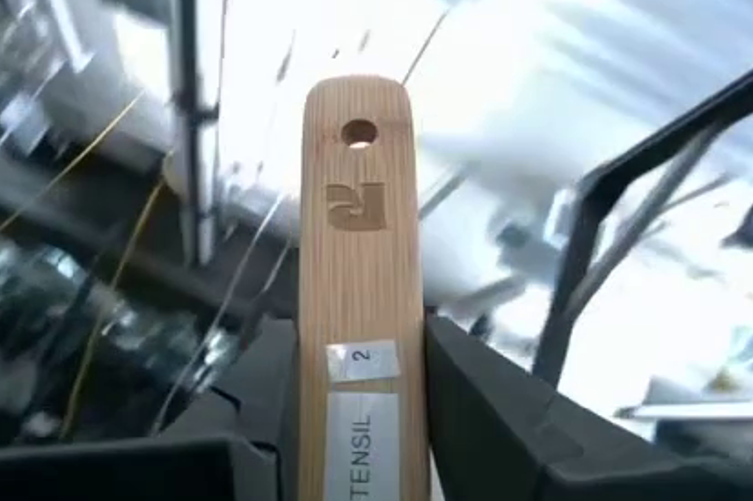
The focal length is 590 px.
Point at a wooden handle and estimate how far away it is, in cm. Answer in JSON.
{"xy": [380, 449], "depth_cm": 9.5}
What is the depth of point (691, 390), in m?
3.366
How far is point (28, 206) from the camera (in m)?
4.191
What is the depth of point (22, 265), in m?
4.081
